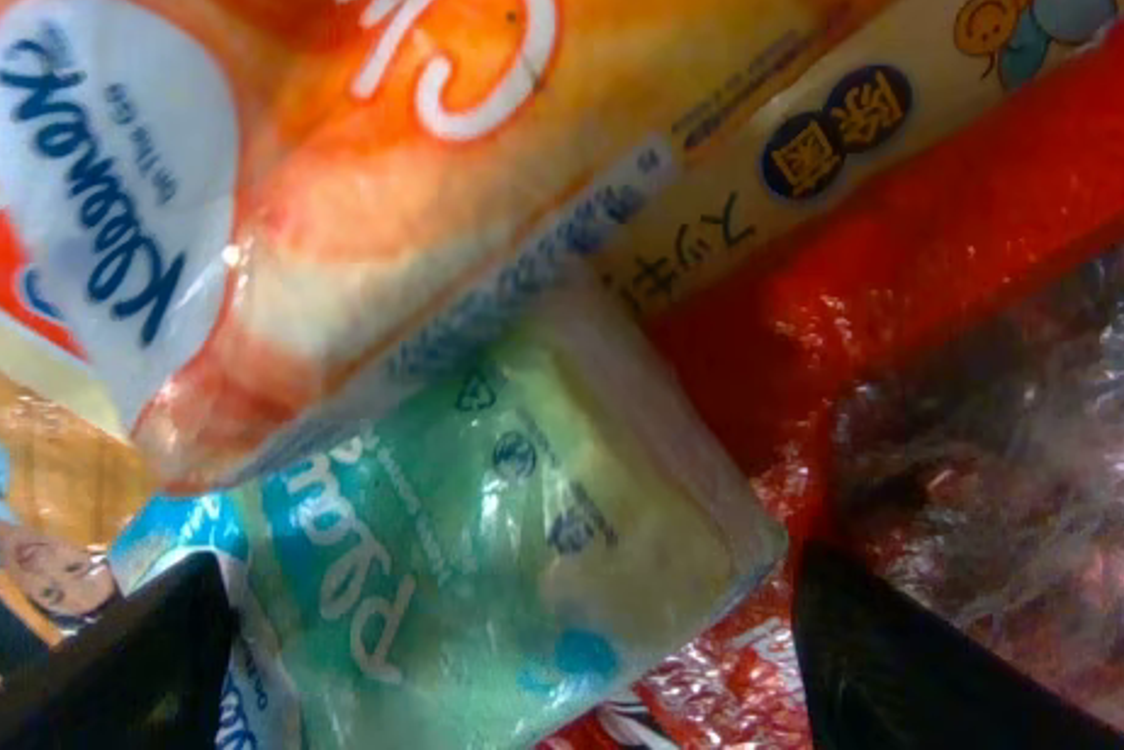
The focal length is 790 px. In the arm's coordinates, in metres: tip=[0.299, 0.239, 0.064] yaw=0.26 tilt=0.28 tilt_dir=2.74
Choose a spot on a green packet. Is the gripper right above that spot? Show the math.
Green packet: pixel (485, 556)
Spot straight below the gripper: (507, 592)
Gap right in the image: about 0.002 m
Gap up in the image: about 0.016 m
Image right, in the arm's axes = (cos(yaw), sin(yaw)) = (cos(0.26), sin(0.26)) = (0.966, 0.257)
Image up, in the arm's axes = (-sin(yaw), cos(yaw)) = (-0.257, 0.966)
Move = gap right * image right + gap up * image up = 0.002 * (0.966, 0.257) + 0.016 * (-0.257, 0.966) = (-0.002, 0.016) m
Goal = tip + move = (0.299, 0.239) + (-0.002, 0.016) = (0.297, 0.255) m
Length of the move = sqrt((-0.002)^2 + 0.016^2) = 0.016 m
Lined up (within 0.02 m)? 0.016 < 0.02, so yes
